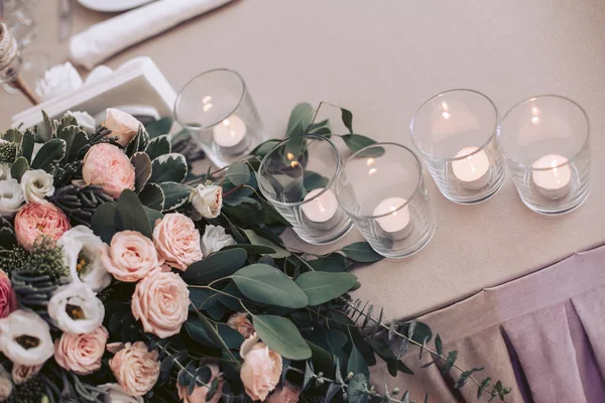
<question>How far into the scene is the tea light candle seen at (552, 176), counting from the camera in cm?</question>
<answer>69.6 cm</answer>
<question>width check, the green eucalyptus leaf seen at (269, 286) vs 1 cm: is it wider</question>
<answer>yep</answer>
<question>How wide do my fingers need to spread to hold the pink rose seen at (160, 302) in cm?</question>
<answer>5.0 cm</answer>
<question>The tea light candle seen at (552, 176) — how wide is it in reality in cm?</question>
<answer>3.6 cm</answer>
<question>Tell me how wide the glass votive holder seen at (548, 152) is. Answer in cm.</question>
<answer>7.0 cm</answer>
